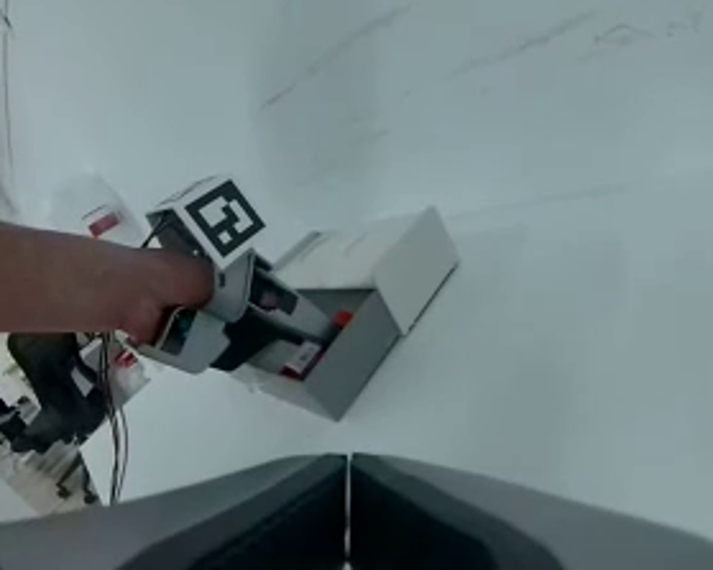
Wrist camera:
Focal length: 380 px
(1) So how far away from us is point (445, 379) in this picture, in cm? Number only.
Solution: 30.7
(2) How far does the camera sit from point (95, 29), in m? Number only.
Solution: 0.787
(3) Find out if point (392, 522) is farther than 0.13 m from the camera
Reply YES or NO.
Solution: NO.
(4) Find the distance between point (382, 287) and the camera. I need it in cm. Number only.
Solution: 36.2
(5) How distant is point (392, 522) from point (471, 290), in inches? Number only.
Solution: 12.8
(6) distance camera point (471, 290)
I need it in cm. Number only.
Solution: 38.8
